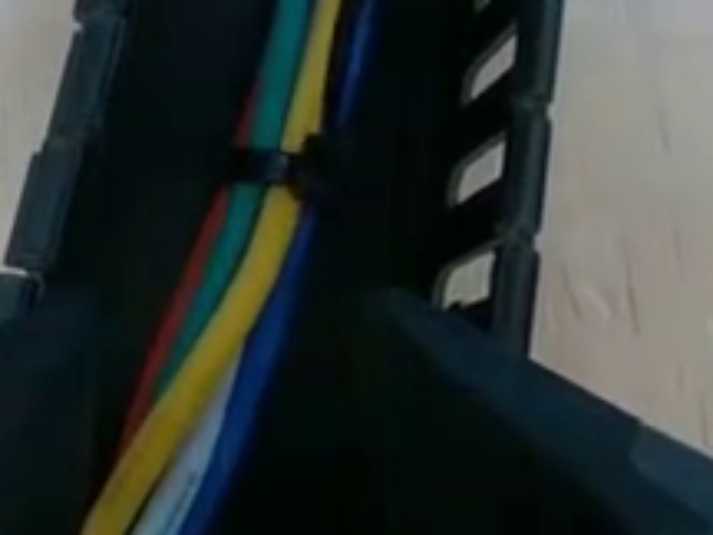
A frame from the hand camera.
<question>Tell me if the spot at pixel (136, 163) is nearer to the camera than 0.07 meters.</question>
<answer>no</answer>
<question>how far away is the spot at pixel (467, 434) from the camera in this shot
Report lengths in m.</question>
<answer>about 0.083 meters</answer>
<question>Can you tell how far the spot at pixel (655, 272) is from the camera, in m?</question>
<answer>about 0.164 meters</answer>
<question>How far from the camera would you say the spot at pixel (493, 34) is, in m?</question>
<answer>about 0.149 meters</answer>
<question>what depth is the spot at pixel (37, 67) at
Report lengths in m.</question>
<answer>about 0.148 meters</answer>
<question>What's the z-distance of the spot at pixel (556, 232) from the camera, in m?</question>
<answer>about 0.161 meters</answer>
